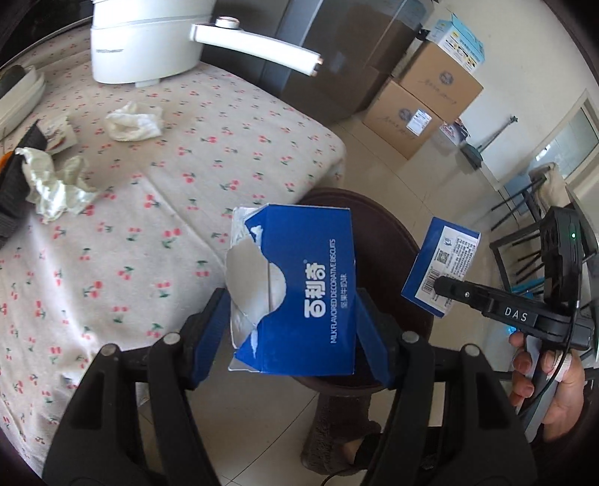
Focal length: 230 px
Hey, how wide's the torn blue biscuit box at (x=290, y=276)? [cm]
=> ~6.6cm
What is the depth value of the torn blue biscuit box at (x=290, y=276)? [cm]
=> ~11.5cm
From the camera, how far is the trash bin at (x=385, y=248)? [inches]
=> ~13.5in
